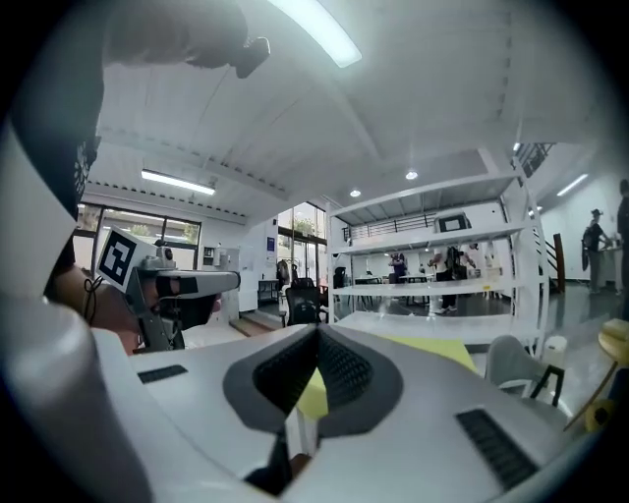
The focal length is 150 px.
- what's the real distance the point at (249,269) to the point at (429,343)
Tell me briefly.
- approx 404 centimeters
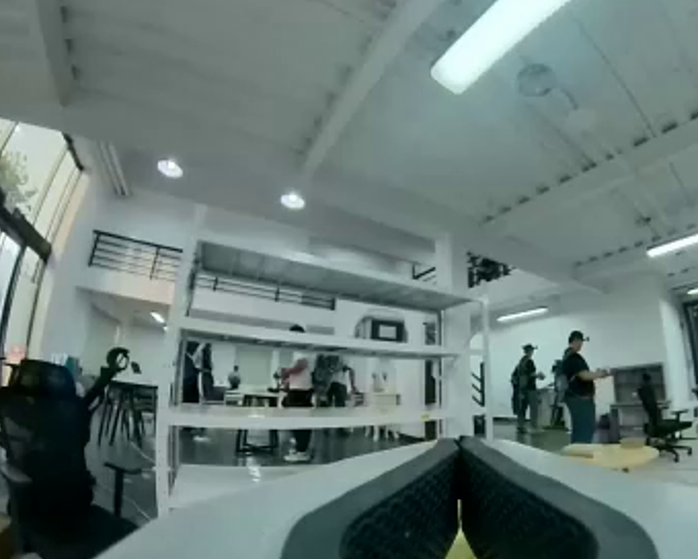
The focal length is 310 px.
- what's the real distance the point at (456,29) to the point at (678,171)
Tell me briefly.
- approx 230 centimeters
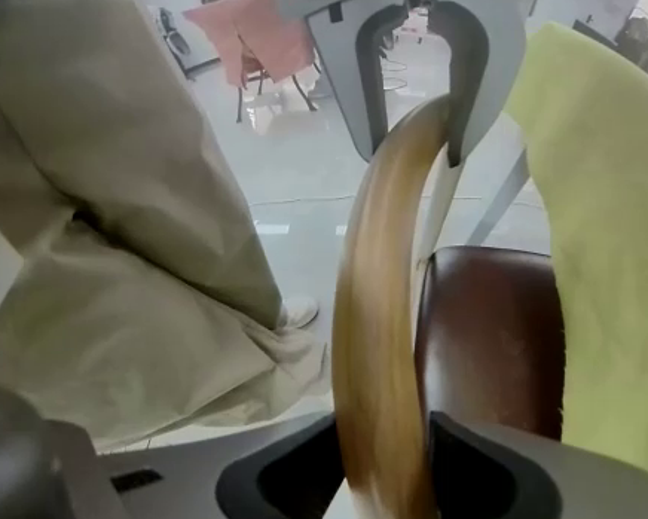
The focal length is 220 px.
- what's the real distance the point at (577,164) to the point at (561,182)
Tell me briefly.
- approx 3 centimeters
